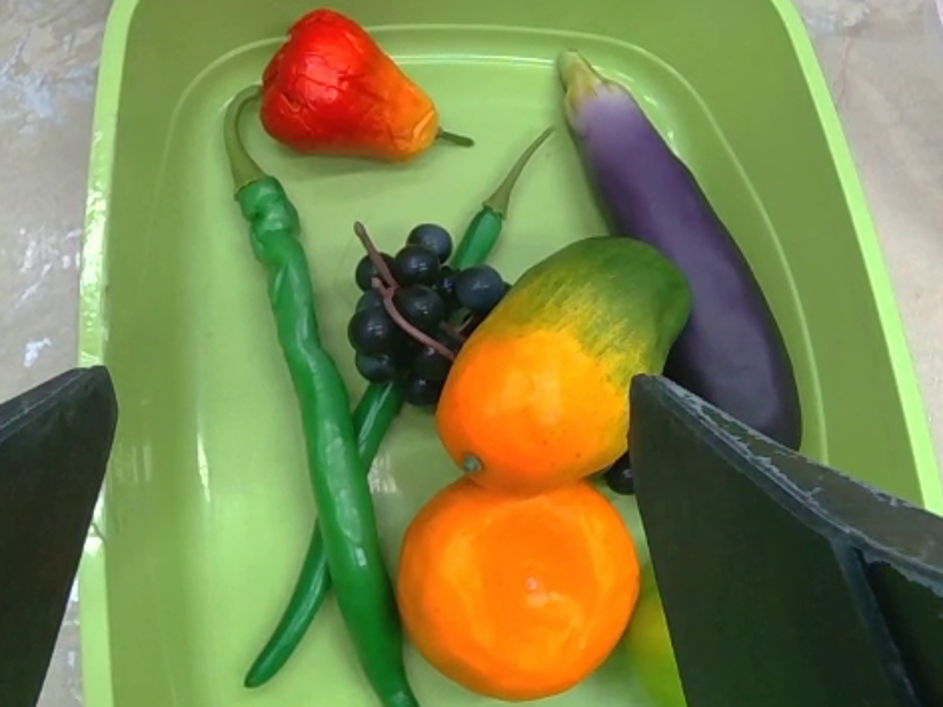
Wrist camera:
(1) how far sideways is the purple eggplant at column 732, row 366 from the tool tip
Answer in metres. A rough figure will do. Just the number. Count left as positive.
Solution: -0.13
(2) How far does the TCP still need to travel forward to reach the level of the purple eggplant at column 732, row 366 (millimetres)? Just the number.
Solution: 107
